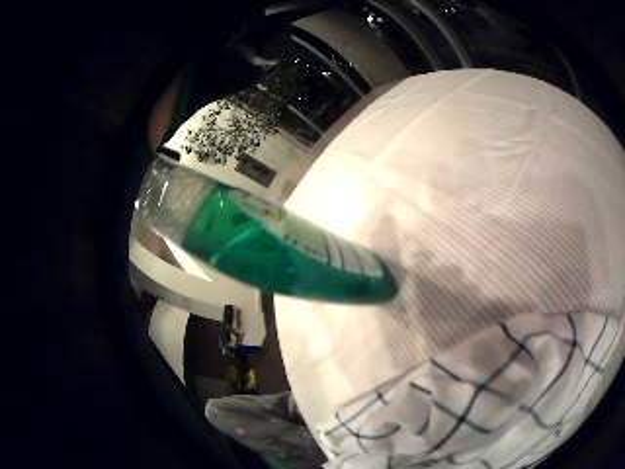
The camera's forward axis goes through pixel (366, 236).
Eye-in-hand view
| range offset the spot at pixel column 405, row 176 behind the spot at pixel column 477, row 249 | 9.5 centimeters. |
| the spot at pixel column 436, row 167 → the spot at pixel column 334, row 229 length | 18.7 centimeters. |
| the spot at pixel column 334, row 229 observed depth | 27.2 centimeters. |
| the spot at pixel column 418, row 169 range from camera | 20.2 centimeters. |
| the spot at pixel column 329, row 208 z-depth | 31.6 centimeters. |
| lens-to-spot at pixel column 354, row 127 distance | 45.4 centimeters. |
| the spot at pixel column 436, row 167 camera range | 18.4 centimeters. |
